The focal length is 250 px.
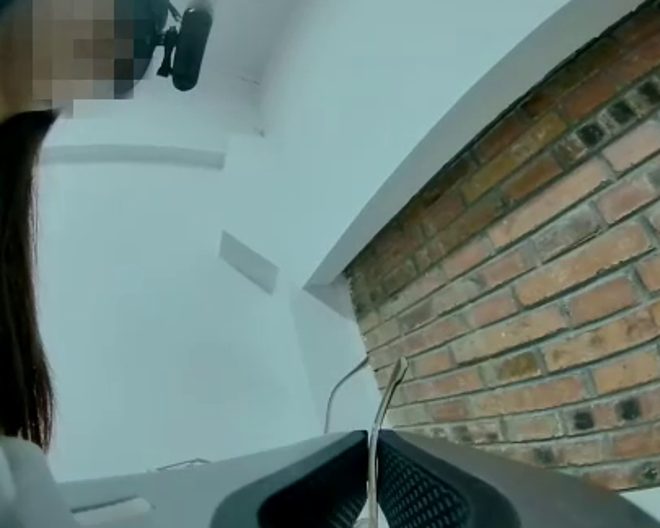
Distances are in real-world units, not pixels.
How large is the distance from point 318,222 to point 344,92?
1.159ft

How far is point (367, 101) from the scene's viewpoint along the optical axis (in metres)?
0.520

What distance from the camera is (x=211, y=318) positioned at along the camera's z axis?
676 millimetres

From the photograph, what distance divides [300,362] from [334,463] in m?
0.643

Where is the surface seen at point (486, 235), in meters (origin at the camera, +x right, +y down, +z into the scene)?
(0.298, -0.066, 0.421)

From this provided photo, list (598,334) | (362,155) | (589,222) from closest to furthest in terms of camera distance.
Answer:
1. (598,334)
2. (589,222)
3. (362,155)

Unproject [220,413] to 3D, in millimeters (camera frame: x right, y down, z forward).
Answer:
(-295, 363, 546)

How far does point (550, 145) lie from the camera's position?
1.042ft

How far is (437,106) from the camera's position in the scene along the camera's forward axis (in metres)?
0.363

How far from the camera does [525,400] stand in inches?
11.94

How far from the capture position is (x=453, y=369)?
1.474ft

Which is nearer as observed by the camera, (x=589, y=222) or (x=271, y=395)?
(x=589, y=222)

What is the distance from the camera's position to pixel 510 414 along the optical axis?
1.047ft

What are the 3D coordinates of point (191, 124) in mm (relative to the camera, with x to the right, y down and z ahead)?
(-667, -672, 1095)

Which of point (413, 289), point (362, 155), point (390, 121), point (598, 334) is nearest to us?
point (598, 334)

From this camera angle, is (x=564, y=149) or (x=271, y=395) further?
(x=271, y=395)

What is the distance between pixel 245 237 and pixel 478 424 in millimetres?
863

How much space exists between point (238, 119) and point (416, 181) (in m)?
1.116

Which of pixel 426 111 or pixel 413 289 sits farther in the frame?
pixel 413 289

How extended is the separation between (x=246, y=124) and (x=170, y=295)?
3.074 ft

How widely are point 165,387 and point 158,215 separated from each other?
1.836 feet

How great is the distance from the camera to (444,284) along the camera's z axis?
1.635ft

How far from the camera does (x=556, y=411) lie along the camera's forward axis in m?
0.251
